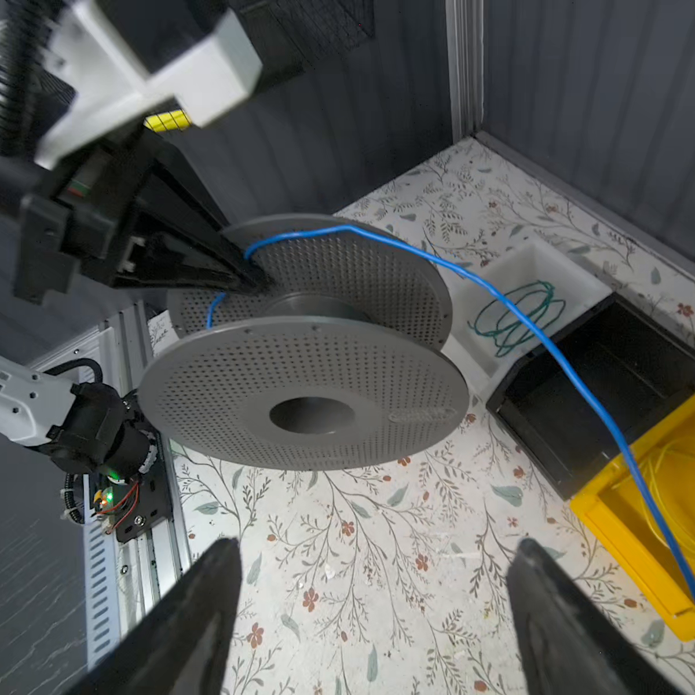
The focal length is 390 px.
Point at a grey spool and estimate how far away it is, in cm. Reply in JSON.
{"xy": [274, 392], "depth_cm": 22.1}
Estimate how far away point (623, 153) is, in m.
0.561
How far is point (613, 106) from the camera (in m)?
0.539
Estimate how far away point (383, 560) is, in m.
0.414
